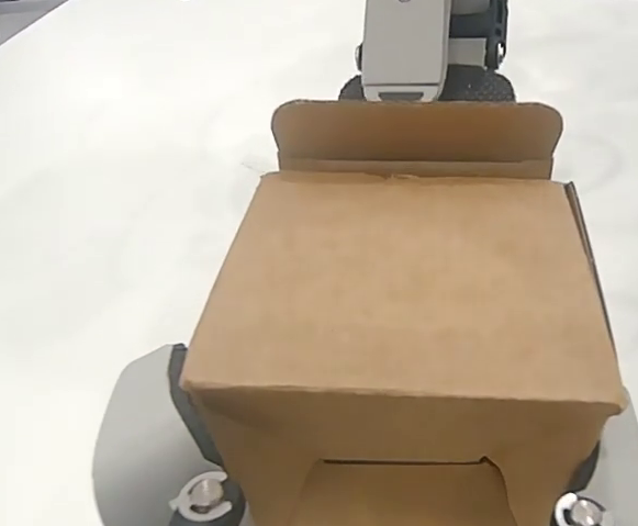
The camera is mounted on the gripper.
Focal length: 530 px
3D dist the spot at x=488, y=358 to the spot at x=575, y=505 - 2.9 centimetres
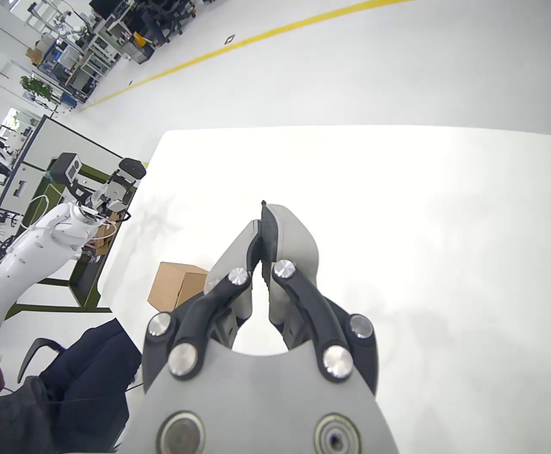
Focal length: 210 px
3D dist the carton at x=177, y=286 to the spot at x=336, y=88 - 132.6 centimetres
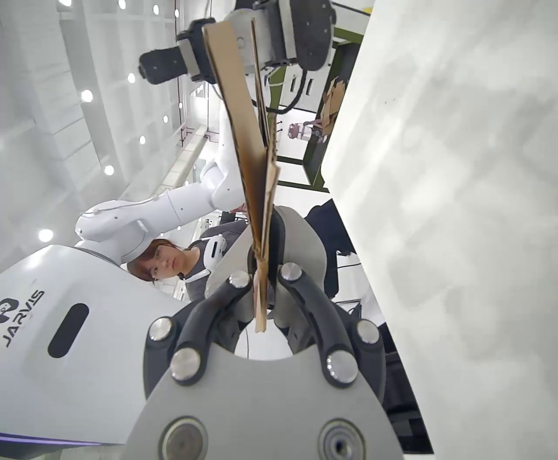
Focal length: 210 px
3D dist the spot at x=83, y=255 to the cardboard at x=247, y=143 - 41.6 centimetres
